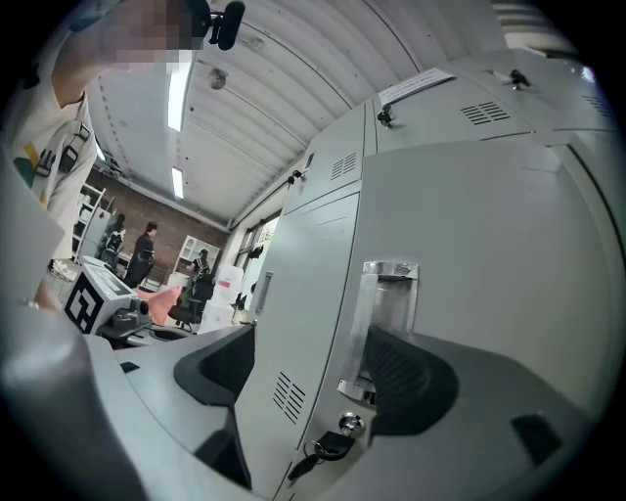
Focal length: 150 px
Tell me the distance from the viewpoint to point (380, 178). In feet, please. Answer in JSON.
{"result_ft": 0.7}
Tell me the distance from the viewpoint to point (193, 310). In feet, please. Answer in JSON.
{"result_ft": 5.9}
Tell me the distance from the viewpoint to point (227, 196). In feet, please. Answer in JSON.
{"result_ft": 10.0}
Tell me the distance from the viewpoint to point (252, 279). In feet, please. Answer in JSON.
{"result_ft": 7.9}
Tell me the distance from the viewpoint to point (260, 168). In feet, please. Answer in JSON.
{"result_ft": 7.0}
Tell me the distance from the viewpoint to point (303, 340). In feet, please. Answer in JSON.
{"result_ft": 0.6}
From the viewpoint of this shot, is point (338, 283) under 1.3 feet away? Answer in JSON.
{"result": true}
